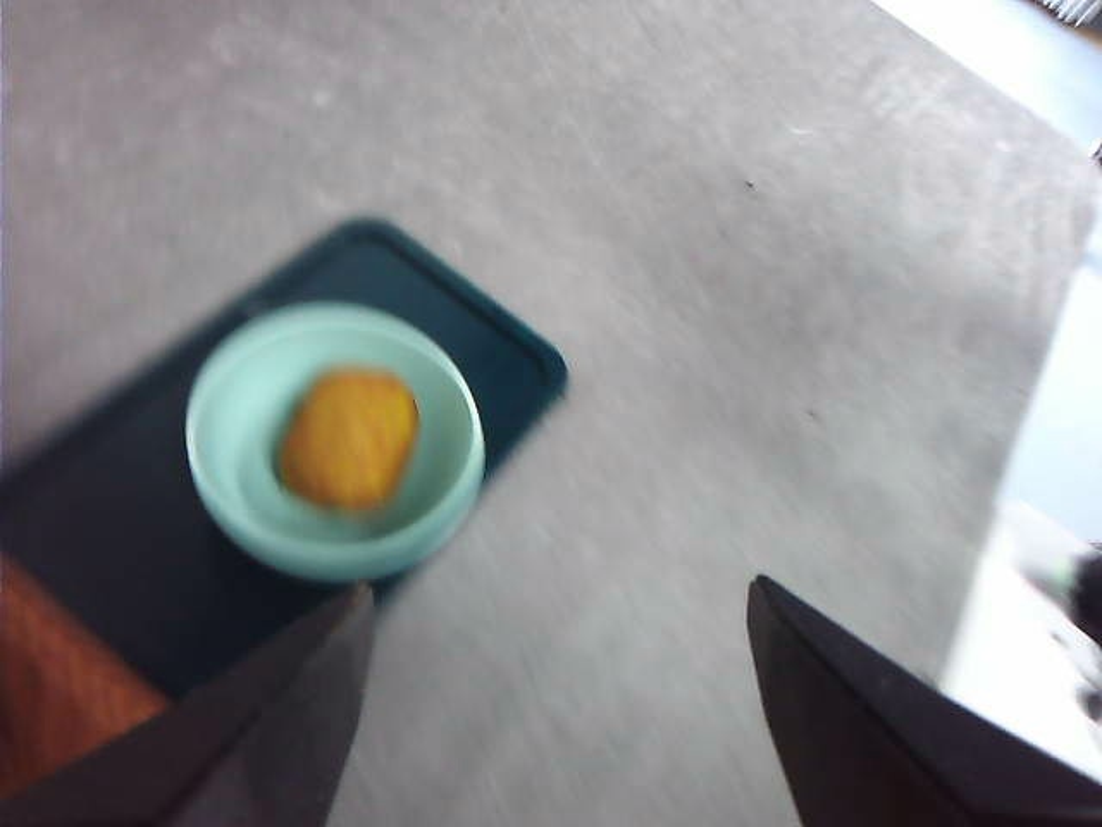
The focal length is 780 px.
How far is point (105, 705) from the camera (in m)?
0.26
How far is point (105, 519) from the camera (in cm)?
34.8
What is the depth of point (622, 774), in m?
0.36
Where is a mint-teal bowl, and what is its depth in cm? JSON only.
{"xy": [250, 386], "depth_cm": 36.3}
